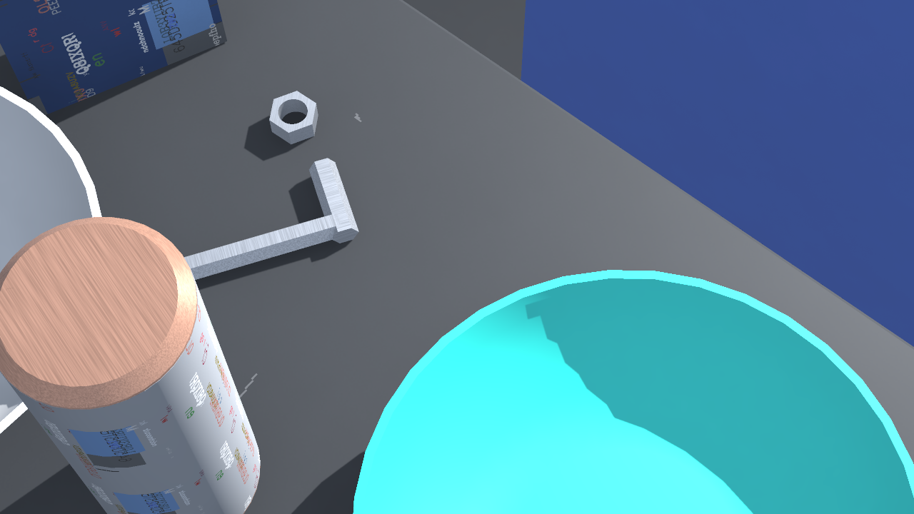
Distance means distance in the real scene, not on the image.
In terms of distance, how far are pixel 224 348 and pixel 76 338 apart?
145 mm

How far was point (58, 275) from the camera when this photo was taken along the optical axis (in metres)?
0.360

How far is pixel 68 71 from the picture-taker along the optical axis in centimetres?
52.6

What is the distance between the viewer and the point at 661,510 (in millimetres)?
466

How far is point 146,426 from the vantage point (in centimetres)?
36.8

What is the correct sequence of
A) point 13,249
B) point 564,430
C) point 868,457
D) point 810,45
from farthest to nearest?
point 810,45
point 13,249
point 564,430
point 868,457

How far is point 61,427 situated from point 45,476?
0.121 meters

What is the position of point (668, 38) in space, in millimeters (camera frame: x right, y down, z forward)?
(144, -149, 976)

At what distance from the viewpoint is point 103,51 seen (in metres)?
0.526

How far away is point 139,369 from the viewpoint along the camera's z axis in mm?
349

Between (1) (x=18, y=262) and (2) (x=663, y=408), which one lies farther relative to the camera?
(2) (x=663, y=408)

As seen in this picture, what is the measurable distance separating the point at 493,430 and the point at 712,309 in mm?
82

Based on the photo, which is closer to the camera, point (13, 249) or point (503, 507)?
point (503, 507)

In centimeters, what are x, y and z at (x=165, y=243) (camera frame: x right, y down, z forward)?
(-7.5, -0.4, 36.7)

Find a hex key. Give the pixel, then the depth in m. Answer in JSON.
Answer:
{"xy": [289, 237], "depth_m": 0.507}

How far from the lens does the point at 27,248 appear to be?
365mm

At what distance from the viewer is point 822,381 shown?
45.9 centimetres

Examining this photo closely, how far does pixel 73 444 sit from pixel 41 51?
187 mm
